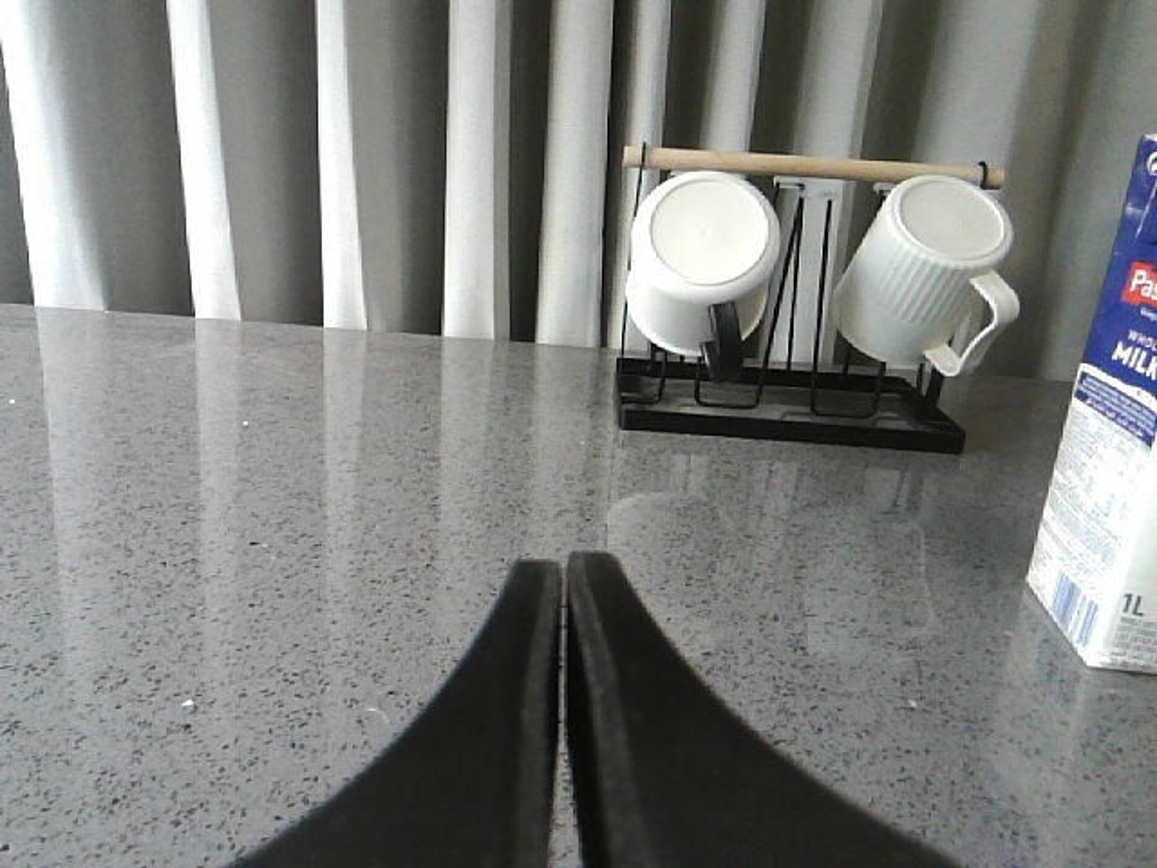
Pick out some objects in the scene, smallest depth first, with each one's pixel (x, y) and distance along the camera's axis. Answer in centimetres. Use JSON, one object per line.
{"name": "blue and white carton", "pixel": [1094, 561], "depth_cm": 35.6}
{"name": "white mug", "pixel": [702, 241], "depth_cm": 51.4}
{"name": "white mug", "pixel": [933, 241], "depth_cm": 51.4}
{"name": "black dish rack", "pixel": [776, 396], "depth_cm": 64.7}
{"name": "white curtain", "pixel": [451, 167], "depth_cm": 74.5}

